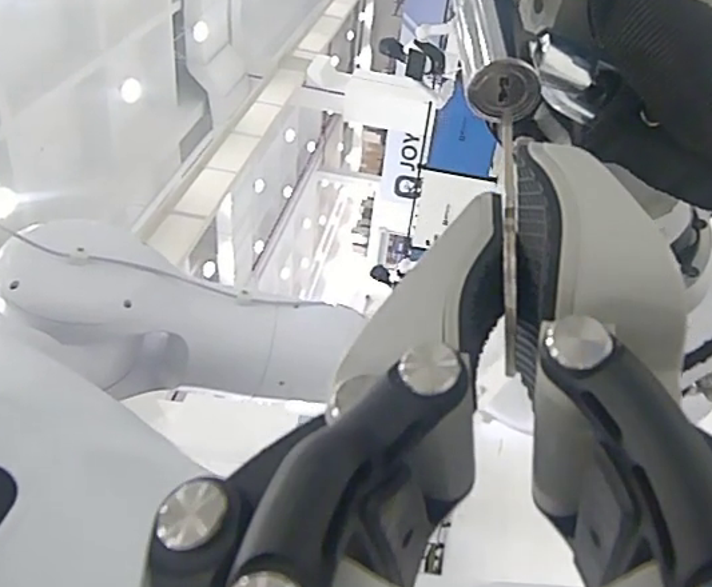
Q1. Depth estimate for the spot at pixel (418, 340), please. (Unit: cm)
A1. 9.7 centimeters

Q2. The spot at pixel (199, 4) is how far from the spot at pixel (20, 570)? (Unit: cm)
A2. 561.7 centimeters

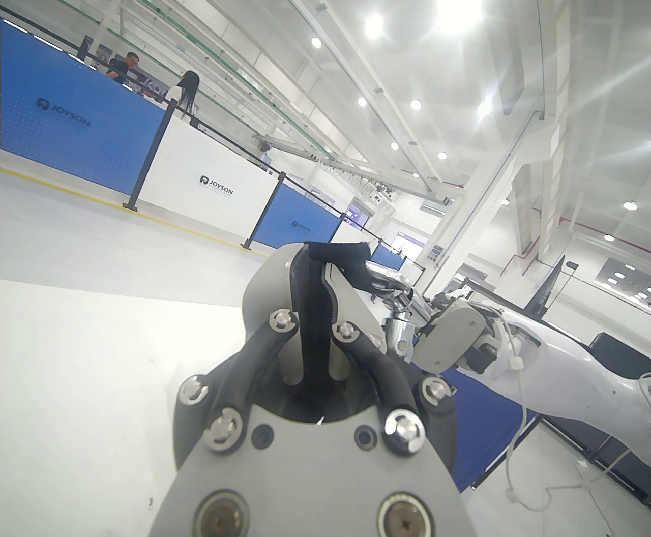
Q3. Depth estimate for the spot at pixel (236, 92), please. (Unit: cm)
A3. 538.7 centimeters

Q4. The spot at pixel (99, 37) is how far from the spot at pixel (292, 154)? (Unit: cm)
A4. 418.4 centimeters

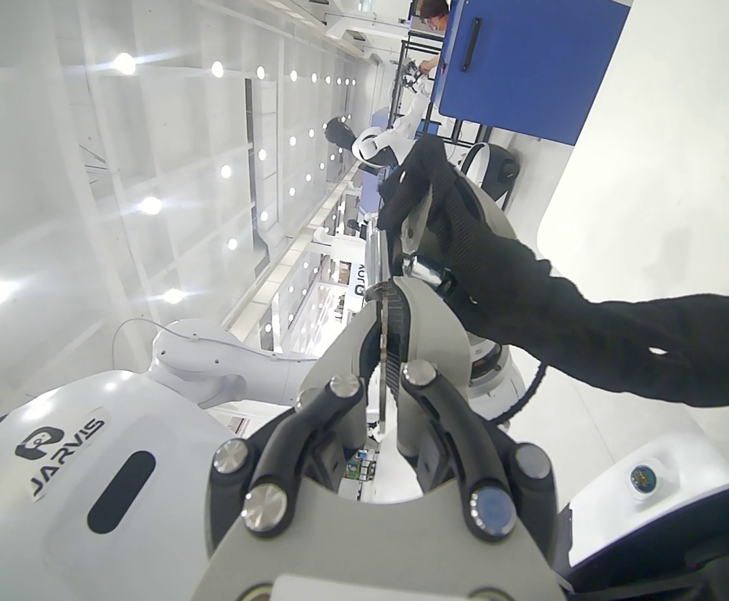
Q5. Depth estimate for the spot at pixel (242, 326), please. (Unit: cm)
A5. 484.8 centimeters

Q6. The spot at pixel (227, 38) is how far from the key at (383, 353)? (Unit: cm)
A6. 555.2 centimeters

